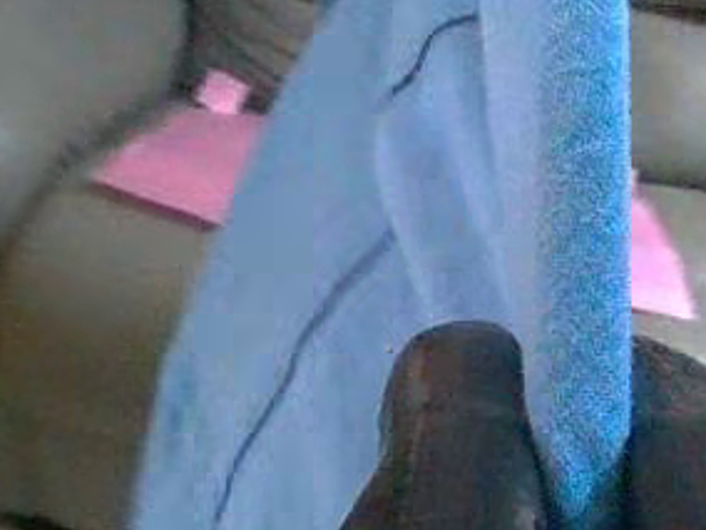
Q: Let me know how far beyond pixel (523, 78) pixel (3, 287) sits along the viewing direction. Reply in plain English.
A: 0.830m farther.
Q: How far is pixel (617, 287) from me, looking through this camera? Reply in plain English.
A: 0.072m from the camera.
Q: Distance from camera: which is greater, pixel (18, 421) or pixel (573, 222)? Reply in plain English.
A: Pixel (18, 421), by depth.
Q: What is the true 3D distance from pixel (523, 78) to pixel (582, 265)? Reply in plain English.
A: They're about 0.019m apart.
Q: Tell me if pixel (463, 386) is beyond 0.1m from the camera. Answer yes or no.
A: no
